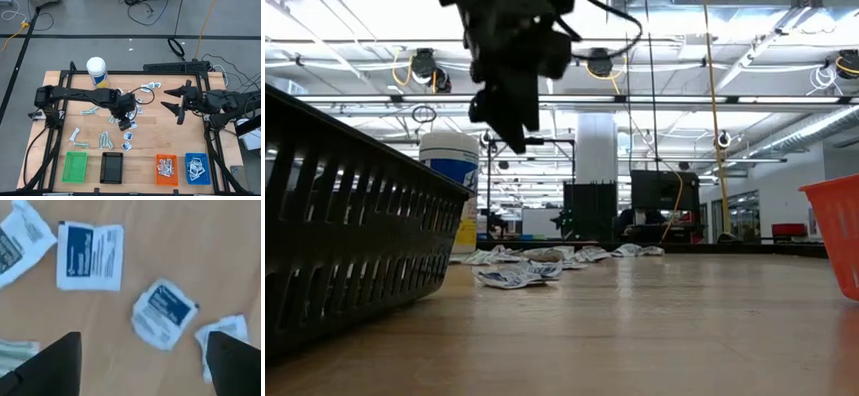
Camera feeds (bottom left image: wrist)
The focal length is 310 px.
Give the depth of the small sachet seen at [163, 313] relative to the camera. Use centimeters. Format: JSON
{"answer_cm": 24.0}
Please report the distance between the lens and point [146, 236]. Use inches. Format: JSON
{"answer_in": 9.1}
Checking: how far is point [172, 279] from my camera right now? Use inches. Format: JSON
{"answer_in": 9.5}
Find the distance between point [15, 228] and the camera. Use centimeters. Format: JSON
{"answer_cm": 20.1}
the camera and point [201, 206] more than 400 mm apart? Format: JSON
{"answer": false}
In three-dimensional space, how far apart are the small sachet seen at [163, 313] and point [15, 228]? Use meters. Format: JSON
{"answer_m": 0.124}
